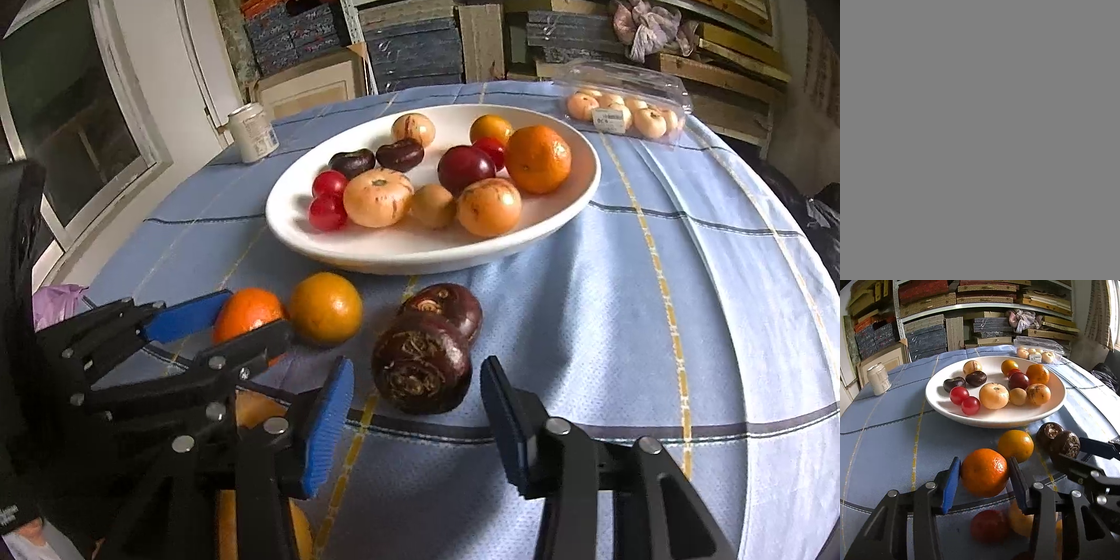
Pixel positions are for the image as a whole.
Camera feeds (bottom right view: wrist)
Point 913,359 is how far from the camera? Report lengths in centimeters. 113.2
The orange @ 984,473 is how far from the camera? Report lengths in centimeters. 10.1
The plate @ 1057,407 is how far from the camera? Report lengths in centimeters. 15.4
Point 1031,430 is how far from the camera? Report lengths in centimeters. 17.9
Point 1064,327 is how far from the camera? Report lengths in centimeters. 96.2
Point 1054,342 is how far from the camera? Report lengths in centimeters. 36.5
